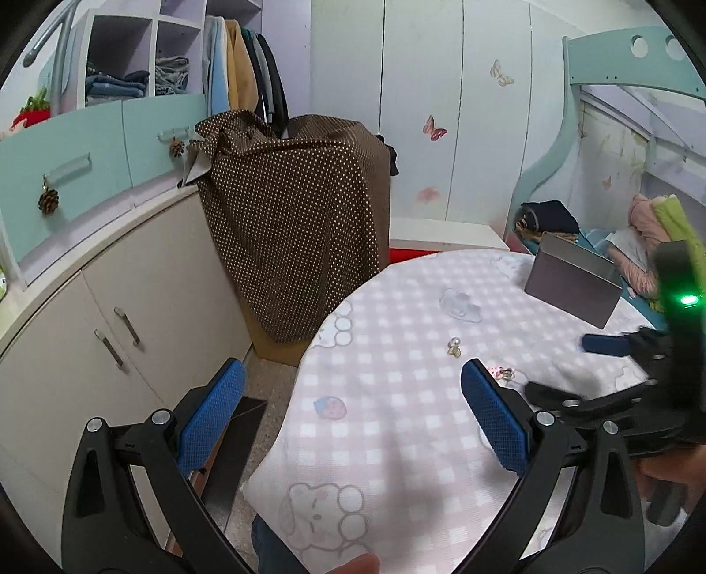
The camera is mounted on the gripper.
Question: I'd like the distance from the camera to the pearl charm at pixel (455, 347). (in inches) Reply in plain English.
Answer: About 10.0 inches from the camera.

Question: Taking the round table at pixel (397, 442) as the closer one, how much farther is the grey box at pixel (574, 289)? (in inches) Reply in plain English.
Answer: 3.8 inches more distance.

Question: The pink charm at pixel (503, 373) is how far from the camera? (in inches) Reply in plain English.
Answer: Somewhere near 8.7 inches.

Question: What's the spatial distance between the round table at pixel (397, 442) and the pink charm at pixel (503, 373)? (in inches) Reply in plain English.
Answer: 4.9 inches

